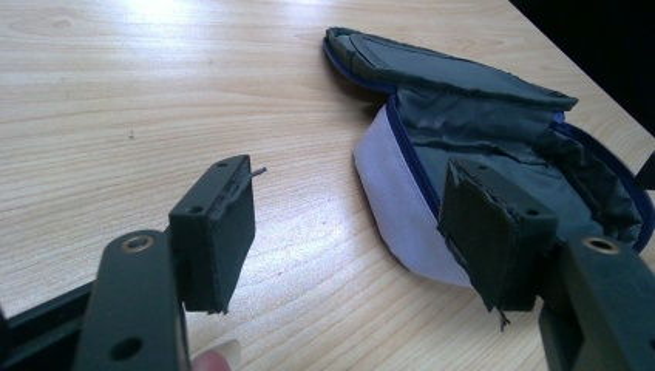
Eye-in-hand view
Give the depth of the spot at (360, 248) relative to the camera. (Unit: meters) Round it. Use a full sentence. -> Relative to the camera, the spot at (360, 248) sits at a depth of 0.19 meters.
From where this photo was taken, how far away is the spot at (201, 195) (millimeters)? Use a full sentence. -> The range from the camera to the spot at (201, 195) is 81 millimeters.
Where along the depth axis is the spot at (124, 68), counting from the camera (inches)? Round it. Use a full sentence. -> In this image, the depth of the spot at (124, 68) is roughly 8 inches.
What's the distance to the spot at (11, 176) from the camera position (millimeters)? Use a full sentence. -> From the viewpoint of this photo, the spot at (11, 176) is 141 millimeters away.
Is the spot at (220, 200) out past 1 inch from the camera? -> Yes.
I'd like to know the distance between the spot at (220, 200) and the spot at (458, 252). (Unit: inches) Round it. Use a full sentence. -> A straight line from the spot at (220, 200) to the spot at (458, 252) would be 3 inches long.
